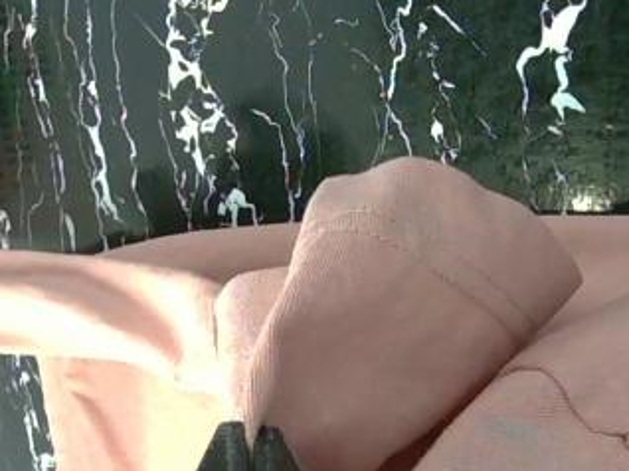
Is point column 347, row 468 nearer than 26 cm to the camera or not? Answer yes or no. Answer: yes
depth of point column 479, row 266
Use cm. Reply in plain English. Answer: 17.3 cm from the camera.
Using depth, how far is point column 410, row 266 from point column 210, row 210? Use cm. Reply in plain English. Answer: Best guess: 29.8 cm.
